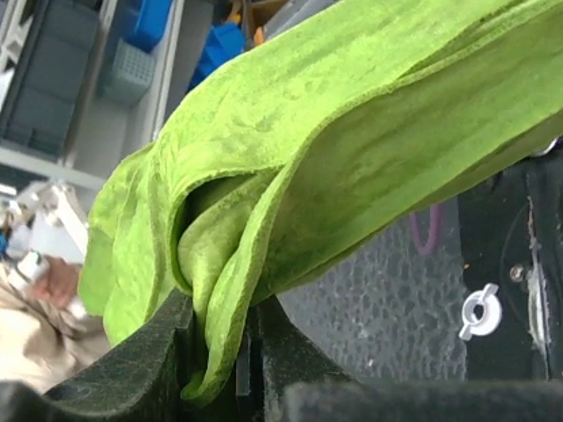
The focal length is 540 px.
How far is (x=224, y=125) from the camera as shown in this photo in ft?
0.346

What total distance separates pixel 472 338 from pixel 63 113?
5.232ft

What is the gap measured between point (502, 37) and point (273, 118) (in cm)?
4.4

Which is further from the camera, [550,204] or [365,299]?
[365,299]

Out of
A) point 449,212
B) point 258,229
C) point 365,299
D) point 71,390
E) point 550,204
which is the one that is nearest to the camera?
point 71,390

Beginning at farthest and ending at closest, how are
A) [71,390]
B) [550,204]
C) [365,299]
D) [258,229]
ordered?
[365,299] > [550,204] > [258,229] > [71,390]

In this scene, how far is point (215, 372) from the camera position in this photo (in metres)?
0.093

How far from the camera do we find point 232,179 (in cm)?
10.3

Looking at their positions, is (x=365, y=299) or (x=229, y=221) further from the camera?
(x=365, y=299)

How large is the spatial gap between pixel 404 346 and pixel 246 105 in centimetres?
39.1

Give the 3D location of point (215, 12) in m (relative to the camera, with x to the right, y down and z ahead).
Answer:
(-0.303, -0.898, 2.411)

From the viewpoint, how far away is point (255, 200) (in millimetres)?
101

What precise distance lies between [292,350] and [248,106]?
0.048 metres

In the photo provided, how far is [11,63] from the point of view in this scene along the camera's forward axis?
1.716 metres

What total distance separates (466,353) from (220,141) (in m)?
0.356

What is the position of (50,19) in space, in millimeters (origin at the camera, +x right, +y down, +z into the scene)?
(-762, -632, 1715)

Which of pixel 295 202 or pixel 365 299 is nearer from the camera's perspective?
pixel 295 202

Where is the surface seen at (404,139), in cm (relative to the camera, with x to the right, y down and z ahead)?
(2.4, -1.4, 10.6)

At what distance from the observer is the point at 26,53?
165.3cm

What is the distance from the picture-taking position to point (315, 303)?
1.910ft

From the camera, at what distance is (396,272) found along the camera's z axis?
1.601ft

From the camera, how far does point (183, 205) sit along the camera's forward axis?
0.107m

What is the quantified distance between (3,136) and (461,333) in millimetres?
1577
